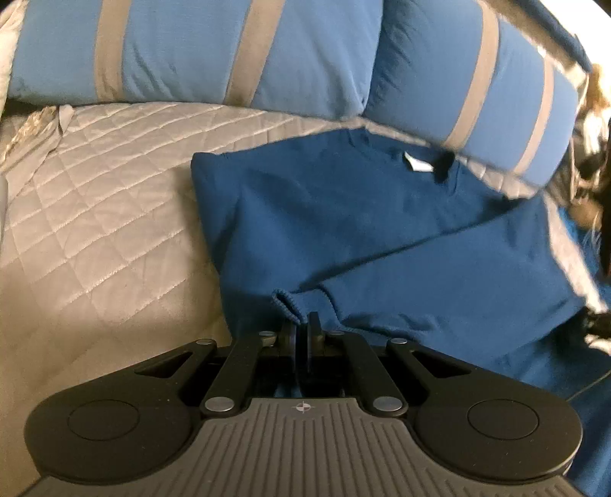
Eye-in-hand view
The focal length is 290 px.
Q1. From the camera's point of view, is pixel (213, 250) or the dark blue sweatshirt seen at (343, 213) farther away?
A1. The dark blue sweatshirt seen at (343, 213).

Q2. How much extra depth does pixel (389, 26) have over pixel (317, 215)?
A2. About 7.2 cm.

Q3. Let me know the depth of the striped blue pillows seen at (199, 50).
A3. About 26.2 cm.

